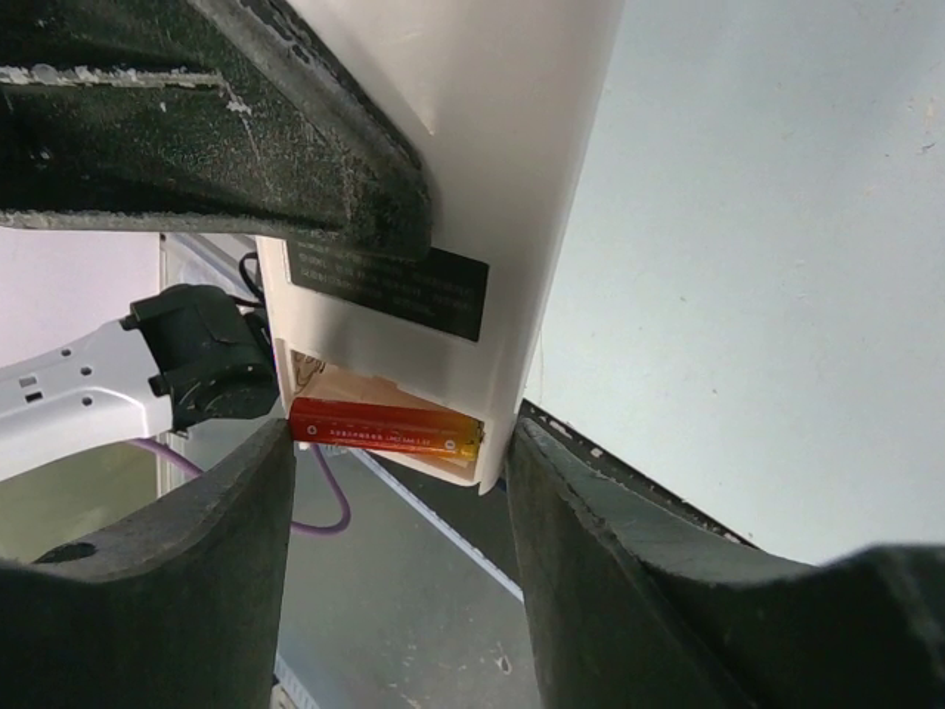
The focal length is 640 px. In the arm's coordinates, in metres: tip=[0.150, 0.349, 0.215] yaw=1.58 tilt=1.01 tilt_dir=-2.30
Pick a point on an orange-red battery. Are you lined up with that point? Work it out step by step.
Orange-red battery: at (420, 432)
Spot straight below the gripper: (403, 430)
Gap right in the image ~ 0.014 m
Gap up in the image ~ 0.006 m
Image right, in the arm's axes = (cos(yaw), sin(yaw)) = (cos(1.58), sin(1.58)) = (-0.009, 1.000)
Image up, in the arm's axes = (-sin(yaw), cos(yaw)) = (-1.000, -0.009)
Move = gap right * image right + gap up * image up = 0.014 * (-0.009, 1.000) + 0.006 * (-1.000, -0.009) = (-0.006, 0.014) m
New position = tip + move = (0.150, 0.349) + (-0.006, 0.014) = (0.144, 0.363) m
Distance to move = sqrt((-0.006)**2 + 0.014**2) = 0.015 m
Lined up (within 0.02 m)? 0.015 < 0.02, so yes
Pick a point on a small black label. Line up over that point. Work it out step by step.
Small black label: at (428, 291)
Spot straight below the gripper: (403, 430)
Gap right in the image ~ 0.031 m
Gap up in the image ~ 0.039 m
Image right, in the arm's axes = (cos(yaw), sin(yaw)) = (cos(1.58), sin(1.58)) = (-0.009, 1.000)
Image up, in the arm's axes = (-sin(yaw), cos(yaw)) = (-1.000, -0.009)
Move = gap right * image right + gap up * image up = 0.031 * (-0.009, 1.000) + 0.039 * (-1.000, -0.009) = (-0.039, 0.031) m
New position = tip + move = (0.150, 0.349) + (-0.039, 0.031) = (0.111, 0.380) m
Distance to move = sqrt((-0.039)**2 + 0.031**2) = 0.050 m
Lined up before moving (within 0.02 m)? 0.050 >= 0.02, so no
